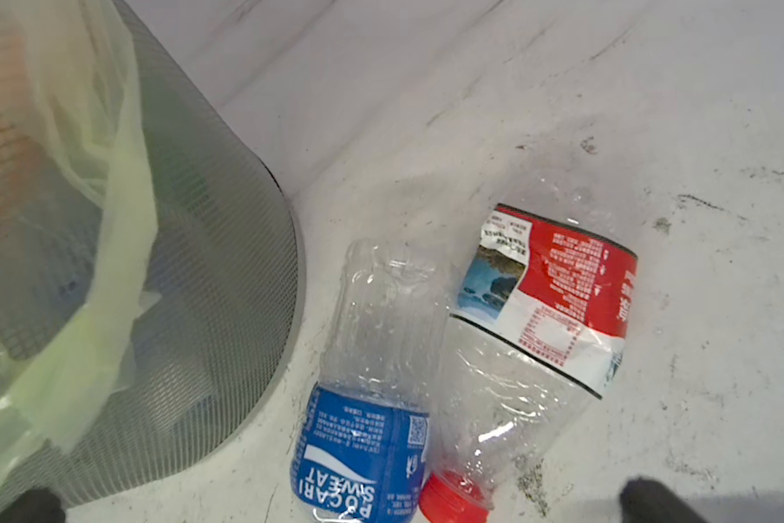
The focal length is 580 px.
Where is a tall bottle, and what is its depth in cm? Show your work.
Pixel: (358, 461)
Edge pixels: (304, 416), (425, 446)
Apparent size = sqrt((425 - 304)^2 + (446 - 416)^2) = 125 px
Real size ≈ 5.9 cm
Distance from the camera = focal length * real size / apparent size = 580 * 5.9 / 125 = 27.4 cm
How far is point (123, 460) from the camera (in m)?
0.239
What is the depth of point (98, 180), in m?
0.147
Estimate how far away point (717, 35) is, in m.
0.338
